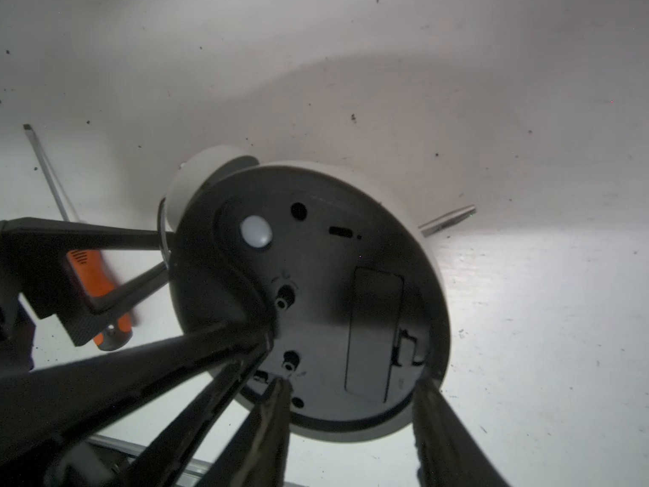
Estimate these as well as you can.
the orange-and-black screwdriver at (87, 262) offset left or right (millimeters)	left 186
depth at the orange-and-black screwdriver at (87, 262) (millimeters)	203
